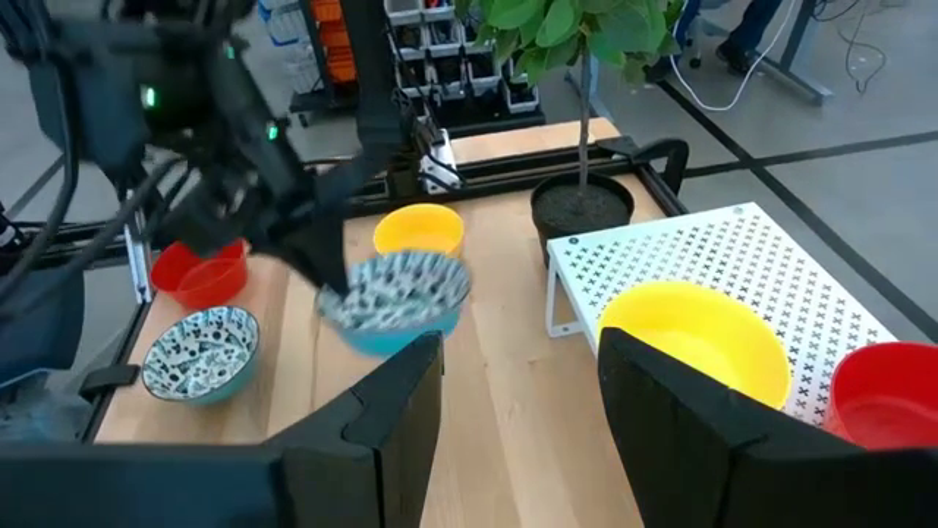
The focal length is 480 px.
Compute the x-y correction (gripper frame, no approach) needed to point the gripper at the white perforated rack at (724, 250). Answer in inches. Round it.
It's 9 inches right and 3 inches down.
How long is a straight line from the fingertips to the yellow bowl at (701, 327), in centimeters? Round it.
About 29 centimeters from the yellow bowl at (701, 327).
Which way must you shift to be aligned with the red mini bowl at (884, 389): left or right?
Right!
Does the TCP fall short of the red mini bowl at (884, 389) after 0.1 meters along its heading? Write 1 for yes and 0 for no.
1
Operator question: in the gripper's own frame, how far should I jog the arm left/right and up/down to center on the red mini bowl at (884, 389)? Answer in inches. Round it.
The gripper should go 10 inches right and 5 inches down.
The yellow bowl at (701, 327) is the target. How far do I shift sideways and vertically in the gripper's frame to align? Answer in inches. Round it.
The sideways and vertical offset from the gripper's axis to the yellow bowl at (701, 327) is 6 inches right and 4 inches down.
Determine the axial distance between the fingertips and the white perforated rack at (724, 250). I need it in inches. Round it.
Still 12 inches.
